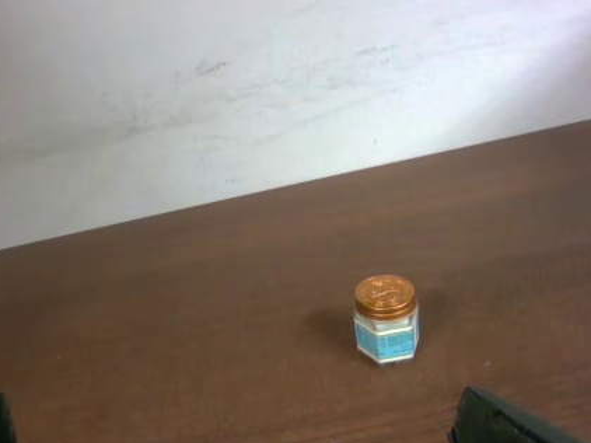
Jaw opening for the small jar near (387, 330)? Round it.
4 cm
